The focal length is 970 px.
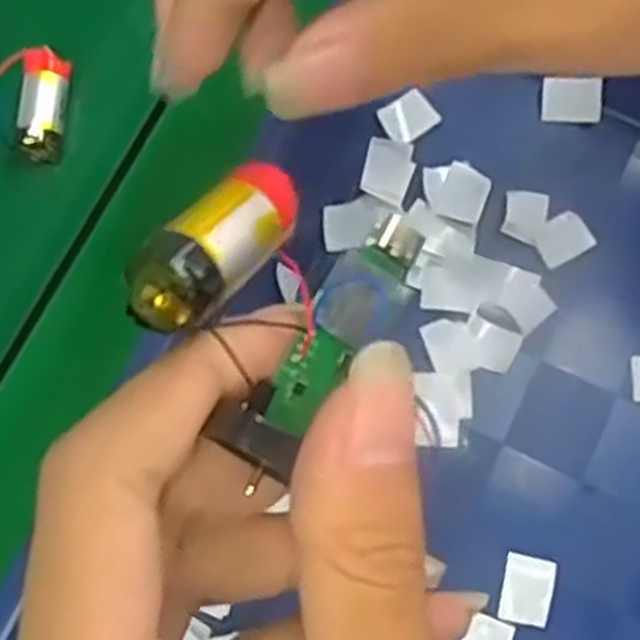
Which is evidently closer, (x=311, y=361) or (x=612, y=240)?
(x=311, y=361)

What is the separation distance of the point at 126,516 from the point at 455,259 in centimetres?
20.6

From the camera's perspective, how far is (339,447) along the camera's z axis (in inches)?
5.59

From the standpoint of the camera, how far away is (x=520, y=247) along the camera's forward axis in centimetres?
32.5

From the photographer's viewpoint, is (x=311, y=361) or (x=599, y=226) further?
(x=599, y=226)

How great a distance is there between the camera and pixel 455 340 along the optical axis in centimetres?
31.7

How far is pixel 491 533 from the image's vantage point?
30.5cm

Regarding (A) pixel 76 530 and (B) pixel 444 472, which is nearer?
(A) pixel 76 530

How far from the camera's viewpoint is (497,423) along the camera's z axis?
1.023 feet

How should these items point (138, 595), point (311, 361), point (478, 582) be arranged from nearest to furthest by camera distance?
point (138, 595) → point (311, 361) → point (478, 582)

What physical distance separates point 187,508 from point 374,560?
0.123 feet

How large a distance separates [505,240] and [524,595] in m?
0.115

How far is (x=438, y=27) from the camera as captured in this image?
17.9 centimetres

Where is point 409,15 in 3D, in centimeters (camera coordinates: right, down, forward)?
(1.7, -5.7, 17.8)

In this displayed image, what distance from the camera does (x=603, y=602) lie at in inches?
11.79

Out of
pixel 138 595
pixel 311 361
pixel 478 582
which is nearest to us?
pixel 138 595

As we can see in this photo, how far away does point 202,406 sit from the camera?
0.496 feet

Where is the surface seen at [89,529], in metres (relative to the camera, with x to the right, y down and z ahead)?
(-0.032, 0.029, 0.135)

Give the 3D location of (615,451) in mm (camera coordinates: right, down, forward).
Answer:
(95, 42, 310)

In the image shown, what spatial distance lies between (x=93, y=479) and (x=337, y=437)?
35 mm

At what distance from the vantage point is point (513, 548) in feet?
0.997

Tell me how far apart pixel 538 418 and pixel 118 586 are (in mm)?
205
